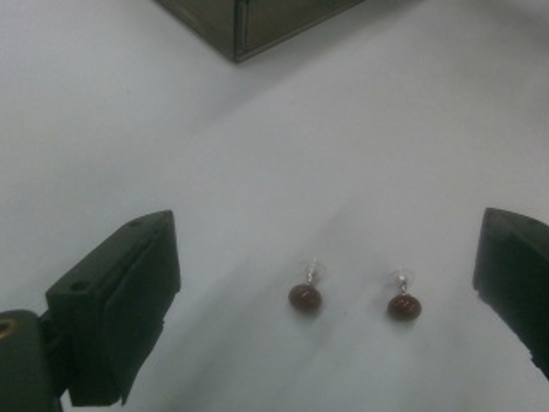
Query: Can you tell me which is farther away, the spot at (119,71) or the spot at (28,273)?
Result: The spot at (119,71).
Query: Can you tell me which is farther away, the spot at (376,357) or the drawer box near (244,24)?
Result: The drawer box near (244,24).
Query: Can you tell me which is farther away, the spot at (52,328) or the spot at (263,71)?
Result: The spot at (263,71).
Query: Can you tell me which is farther away, the spot at (362,158) or the spot at (242,217)?
Result: The spot at (362,158).
